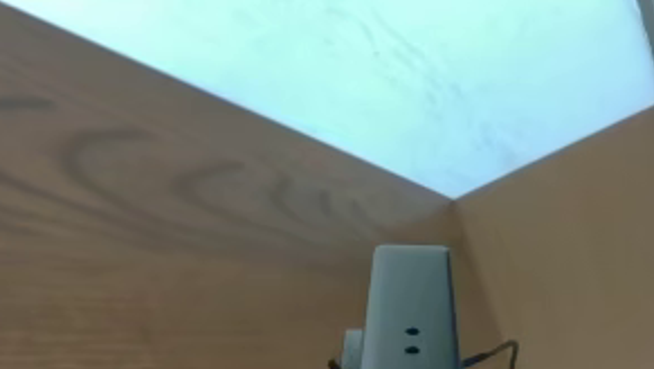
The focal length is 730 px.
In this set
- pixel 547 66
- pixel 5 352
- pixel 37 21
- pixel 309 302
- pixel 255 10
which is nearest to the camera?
pixel 5 352

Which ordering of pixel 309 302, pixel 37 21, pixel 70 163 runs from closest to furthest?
pixel 70 163 < pixel 37 21 < pixel 309 302

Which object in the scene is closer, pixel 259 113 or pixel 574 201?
pixel 259 113

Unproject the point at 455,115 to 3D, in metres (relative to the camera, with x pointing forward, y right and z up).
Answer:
(0.869, 0.153, 0.080)

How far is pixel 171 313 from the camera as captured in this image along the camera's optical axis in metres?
0.495

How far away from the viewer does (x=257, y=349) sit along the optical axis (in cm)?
55.9

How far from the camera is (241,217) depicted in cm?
62.6

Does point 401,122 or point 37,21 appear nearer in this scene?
point 37,21

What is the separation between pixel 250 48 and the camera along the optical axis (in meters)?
0.623

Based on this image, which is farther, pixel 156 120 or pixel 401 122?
pixel 401 122

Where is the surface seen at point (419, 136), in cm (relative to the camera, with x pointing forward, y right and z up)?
(89.8, 11.4, 5.8)

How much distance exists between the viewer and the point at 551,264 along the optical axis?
1.063 m

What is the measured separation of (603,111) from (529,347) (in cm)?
36.1

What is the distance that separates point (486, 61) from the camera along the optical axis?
2.499 ft

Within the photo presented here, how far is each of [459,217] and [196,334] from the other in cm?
72.3

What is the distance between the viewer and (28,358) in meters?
0.384

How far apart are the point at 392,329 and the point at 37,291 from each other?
1.157 feet

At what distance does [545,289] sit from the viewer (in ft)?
3.490

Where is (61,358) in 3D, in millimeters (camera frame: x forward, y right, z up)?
(401, -143, -95)

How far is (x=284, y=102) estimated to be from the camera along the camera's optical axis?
0.727 metres

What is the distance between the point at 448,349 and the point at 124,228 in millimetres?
426

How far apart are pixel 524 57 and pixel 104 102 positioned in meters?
0.442

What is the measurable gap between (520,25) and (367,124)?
19.9 cm
